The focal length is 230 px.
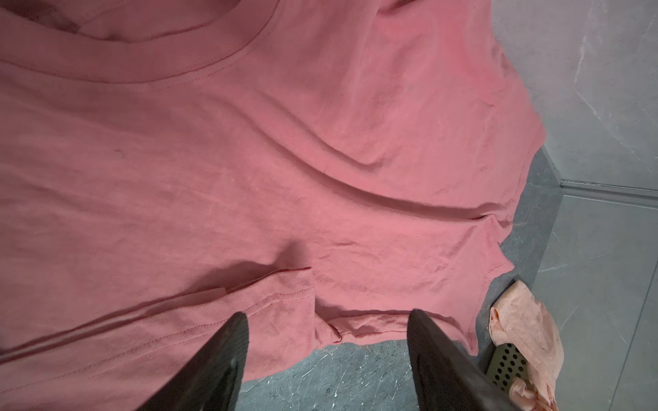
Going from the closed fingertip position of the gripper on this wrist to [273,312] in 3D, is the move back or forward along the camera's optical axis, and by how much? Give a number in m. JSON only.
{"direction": "forward", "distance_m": 0.091}

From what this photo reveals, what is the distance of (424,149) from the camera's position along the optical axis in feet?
0.899

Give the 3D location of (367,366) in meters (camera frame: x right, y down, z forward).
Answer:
(0.050, 0.205, 0.294)

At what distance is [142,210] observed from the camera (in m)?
0.142

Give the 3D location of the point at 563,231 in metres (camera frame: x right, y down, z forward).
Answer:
(0.683, 0.098, 0.667)

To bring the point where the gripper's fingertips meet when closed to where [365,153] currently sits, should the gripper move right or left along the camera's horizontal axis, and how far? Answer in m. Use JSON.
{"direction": "right", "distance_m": 0.036}

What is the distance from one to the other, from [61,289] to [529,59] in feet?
1.848

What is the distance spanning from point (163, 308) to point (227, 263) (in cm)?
4.6

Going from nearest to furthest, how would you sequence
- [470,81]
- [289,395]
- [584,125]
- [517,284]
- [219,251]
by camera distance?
[219,251] → [289,395] → [470,81] → [584,125] → [517,284]

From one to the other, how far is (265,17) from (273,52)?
21 millimetres

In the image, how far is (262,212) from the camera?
0.597ft

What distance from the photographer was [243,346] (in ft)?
0.292

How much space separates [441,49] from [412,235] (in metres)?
0.205

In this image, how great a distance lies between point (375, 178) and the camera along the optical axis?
0.784 ft

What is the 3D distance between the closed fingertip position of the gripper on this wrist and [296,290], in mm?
98

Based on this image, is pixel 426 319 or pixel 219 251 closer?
pixel 426 319

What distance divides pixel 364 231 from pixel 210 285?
0.485 ft

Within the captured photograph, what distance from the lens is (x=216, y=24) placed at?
0.145m

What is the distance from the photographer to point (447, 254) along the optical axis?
13.80 inches

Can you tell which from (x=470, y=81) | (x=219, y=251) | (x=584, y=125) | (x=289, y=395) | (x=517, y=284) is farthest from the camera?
(x=517, y=284)

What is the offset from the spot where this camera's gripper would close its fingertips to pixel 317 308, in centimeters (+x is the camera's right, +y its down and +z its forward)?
(-1.1, 5.4, 13.5)

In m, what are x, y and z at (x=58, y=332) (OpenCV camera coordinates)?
(-0.154, 0.073, 0.131)

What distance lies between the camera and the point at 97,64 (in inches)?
4.76

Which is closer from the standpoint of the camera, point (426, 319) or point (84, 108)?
point (426, 319)

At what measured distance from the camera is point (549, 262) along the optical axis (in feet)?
2.211

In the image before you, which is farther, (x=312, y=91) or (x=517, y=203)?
(x=517, y=203)

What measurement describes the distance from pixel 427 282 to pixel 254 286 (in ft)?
0.843
